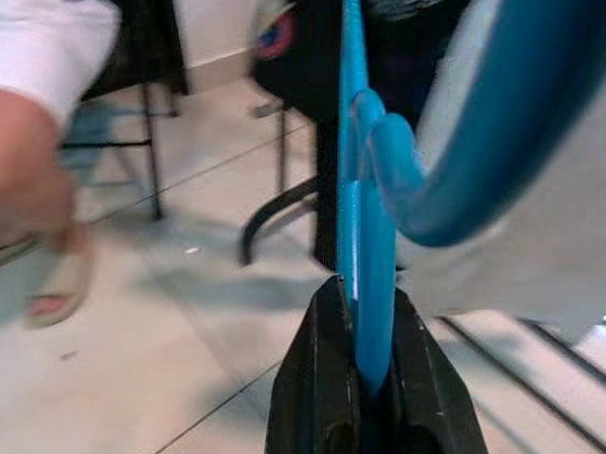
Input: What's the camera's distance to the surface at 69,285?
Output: 86.4 centimetres
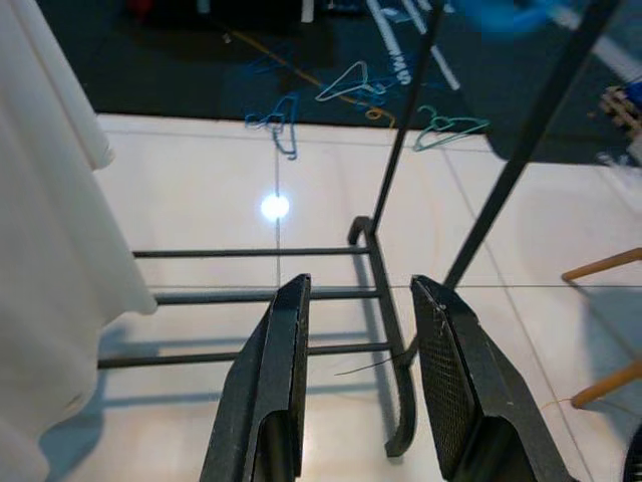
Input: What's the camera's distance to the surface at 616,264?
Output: 83.8 centimetres
